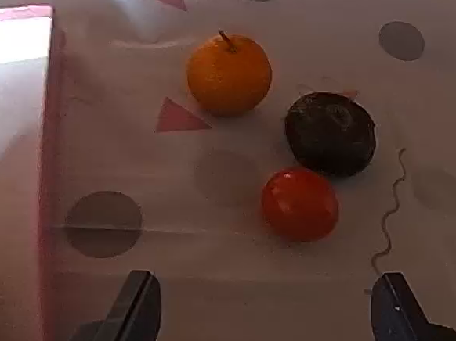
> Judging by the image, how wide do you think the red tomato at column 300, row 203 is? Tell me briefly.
Maybe 3.0 cm.
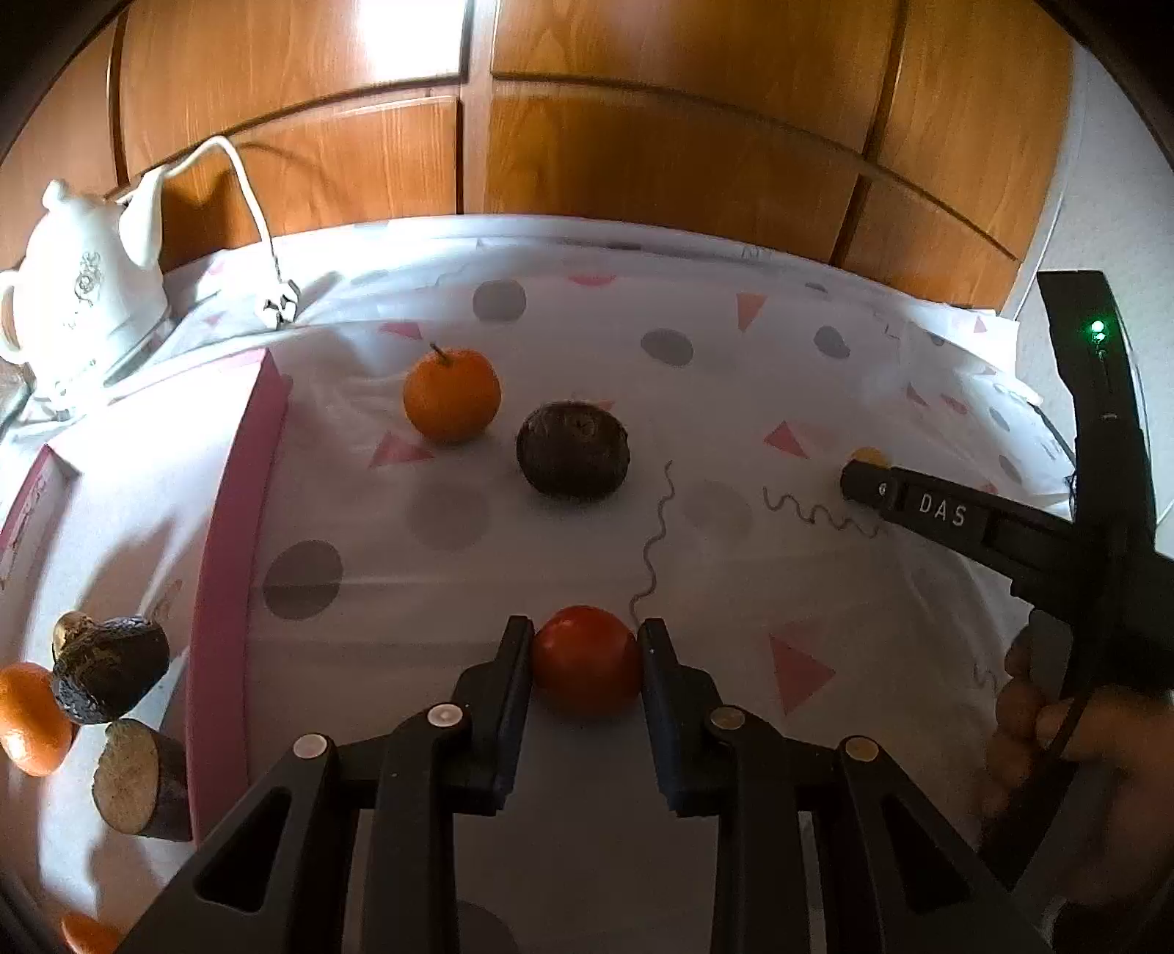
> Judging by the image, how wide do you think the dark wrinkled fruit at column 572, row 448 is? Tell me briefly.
Maybe 4.1 cm.
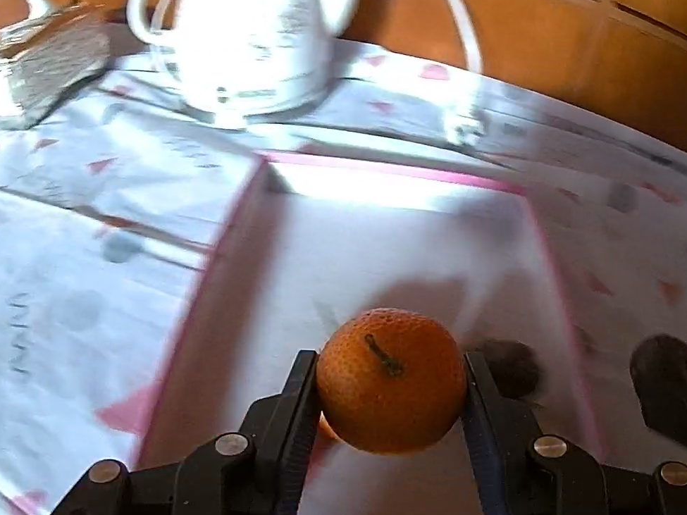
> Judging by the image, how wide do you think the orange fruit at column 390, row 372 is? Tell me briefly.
Maybe 3.6 cm.
